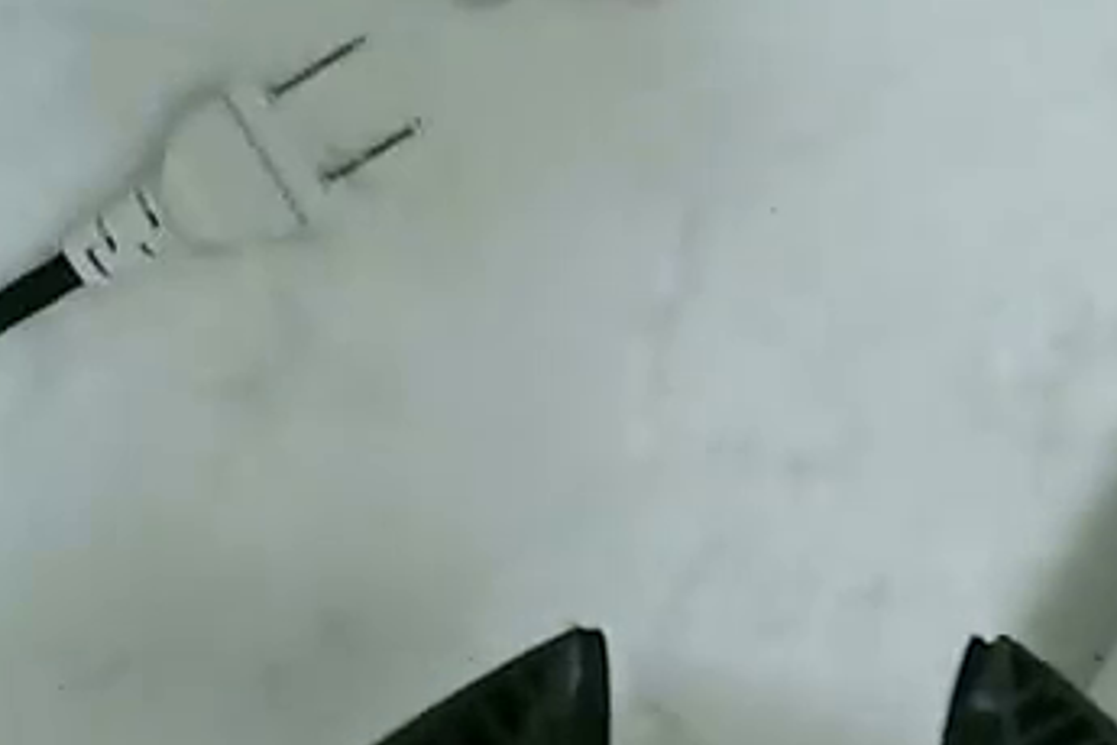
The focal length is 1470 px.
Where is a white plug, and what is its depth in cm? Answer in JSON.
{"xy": [237, 179], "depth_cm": 20.6}
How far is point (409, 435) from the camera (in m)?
0.212
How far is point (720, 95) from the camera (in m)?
0.206
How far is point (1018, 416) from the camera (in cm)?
20.2
